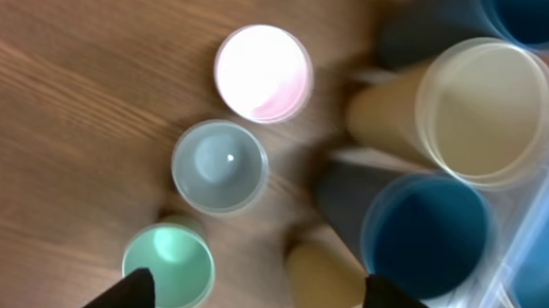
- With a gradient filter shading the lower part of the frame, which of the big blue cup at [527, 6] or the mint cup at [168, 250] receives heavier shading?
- the mint cup
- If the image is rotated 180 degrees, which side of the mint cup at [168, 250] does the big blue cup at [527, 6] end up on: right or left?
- left
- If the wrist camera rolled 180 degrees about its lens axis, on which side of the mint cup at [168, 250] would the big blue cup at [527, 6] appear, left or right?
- left
